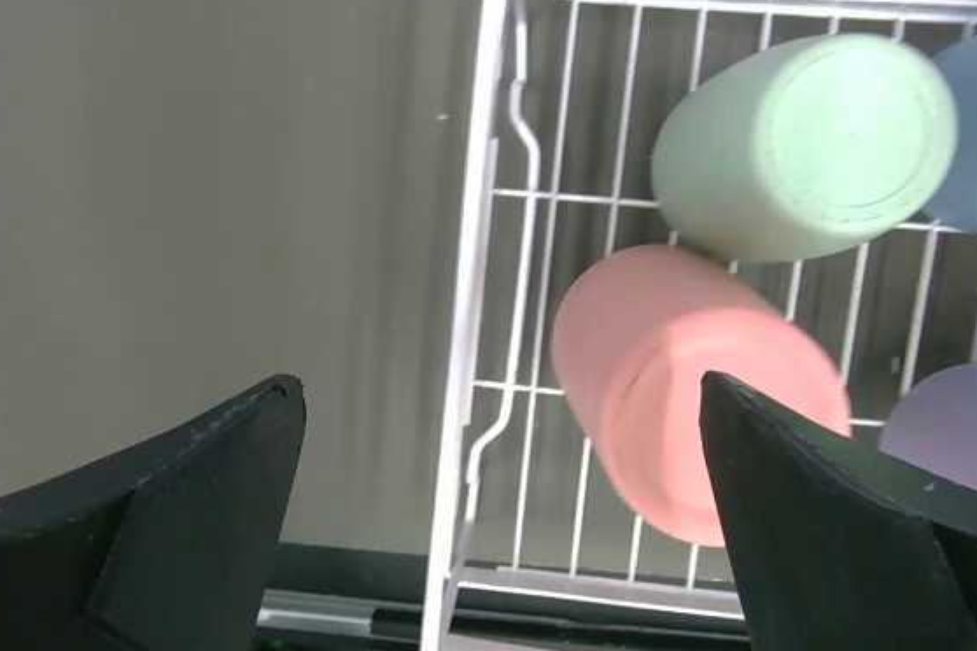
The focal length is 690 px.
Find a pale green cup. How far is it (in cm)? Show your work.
Location: (818, 142)
Opposite edges: (767, 51), (843, 248)
Size in the image = √((843 - 767)² + (248 - 51)²) = 211 px
Actual size ≈ 6.0 cm
Depth = focal length · actual size / size in the image = 690 · 6.0 / 211 = 19.6 cm
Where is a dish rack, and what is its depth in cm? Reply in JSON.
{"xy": [522, 186], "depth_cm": 33.4}
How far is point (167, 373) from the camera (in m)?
0.362
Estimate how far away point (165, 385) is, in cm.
36.2
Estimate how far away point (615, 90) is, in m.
0.325
